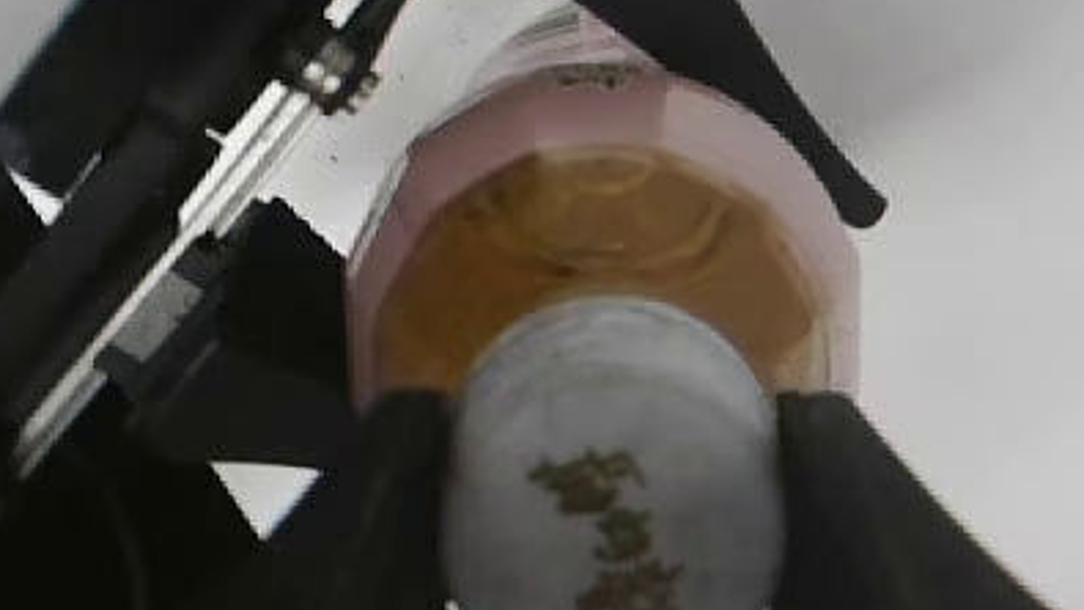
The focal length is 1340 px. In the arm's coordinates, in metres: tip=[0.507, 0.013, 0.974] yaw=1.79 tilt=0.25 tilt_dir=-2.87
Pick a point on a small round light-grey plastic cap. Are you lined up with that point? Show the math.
Small round light-grey plastic cap: at (610, 534)
Going straight down, the gripper lands at: (616, 500)
Gap right in the picture ≈ -0.001 m
Gap up in the picture ≈ 0.002 m
Picture right, in the arm's axes = (cos(yaw), sin(yaw)) = (cos(1.79), sin(1.79)) = (-0.217, 0.976)
Picture up, in the arm's axes = (-sin(yaw), cos(yaw)) = (-0.976, -0.217)
Move = gap right × picture right + gap up × picture up = -0.001 × (-0.217, 0.976) + 0.002 × (-0.976, -0.217) = (-0.002, -0.001) m
Goal = tip + move = (0.507, 0.013) + (-0.002, -0.001) = (0.505, 0.012) m
Length of the move = √((-0.002)² + (-0.001)²) = 0.002 m
Lined up (within 0.02 m)? 0.002 < 0.02, so yes
